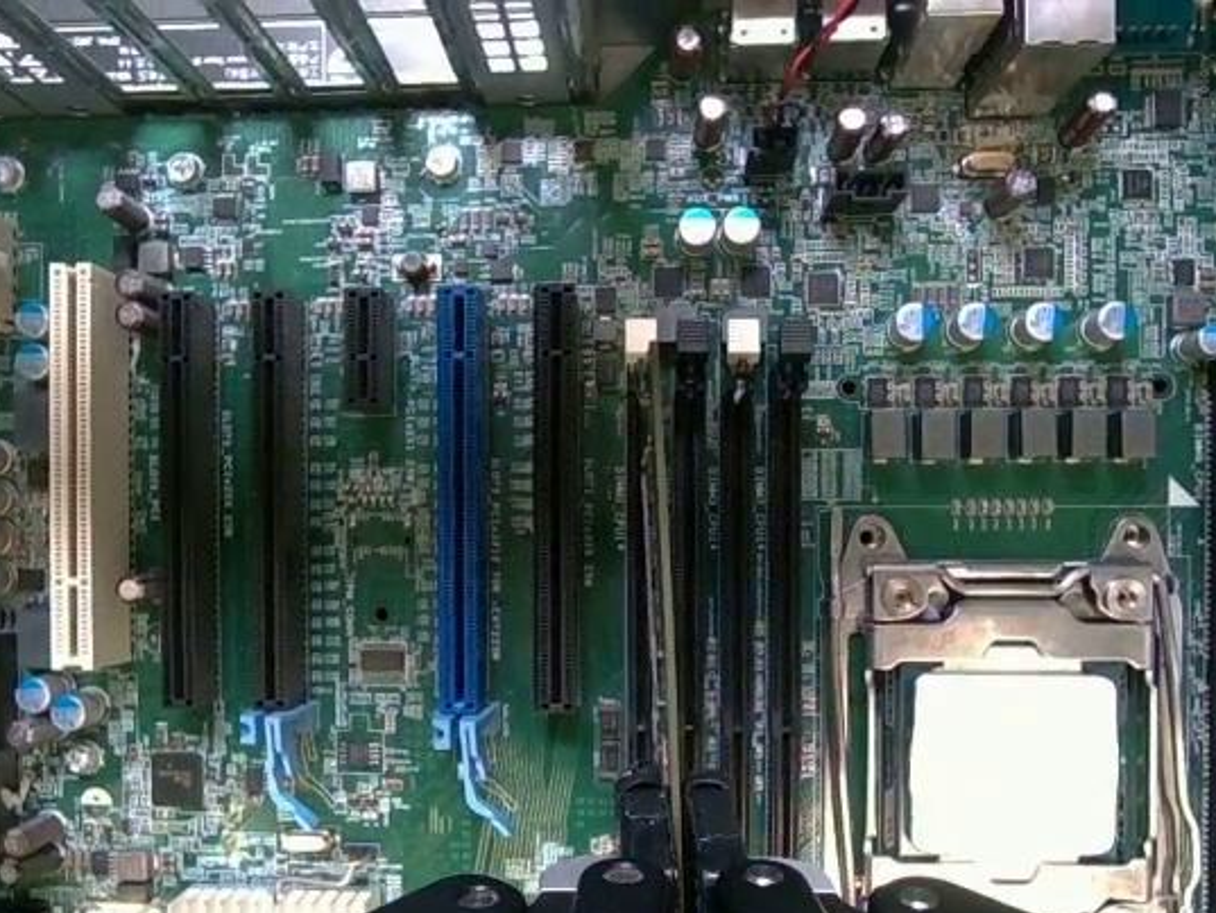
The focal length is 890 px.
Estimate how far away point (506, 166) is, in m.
0.197
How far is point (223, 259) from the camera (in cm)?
19.9
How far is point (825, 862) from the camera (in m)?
0.192
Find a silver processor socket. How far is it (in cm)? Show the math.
Pixel: (1011, 760)
Edges: (832, 736), (1183, 736)
Apparent size = 1183 - 832 = 351 px
True size: about 7.4 cm
Depth = focal length * true size / apparent size = 890 * 7.4 / 351 = 18.8 cm
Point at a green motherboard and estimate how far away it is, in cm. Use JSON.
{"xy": [388, 567], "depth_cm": 19.9}
